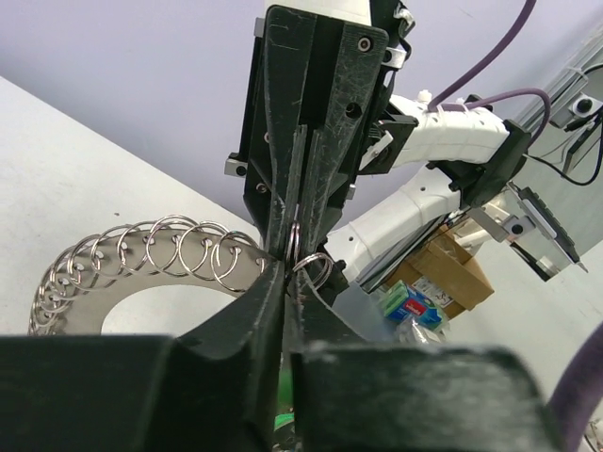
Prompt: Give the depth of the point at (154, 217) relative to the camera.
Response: Roughly 23.1in from the viewpoint.

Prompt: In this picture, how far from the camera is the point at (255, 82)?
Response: I'd estimate 7.3in.

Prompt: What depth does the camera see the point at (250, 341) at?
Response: 2.9in or so.

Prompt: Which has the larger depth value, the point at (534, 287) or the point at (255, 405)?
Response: Looks like the point at (534, 287).

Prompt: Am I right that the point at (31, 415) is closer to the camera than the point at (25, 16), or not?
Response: yes

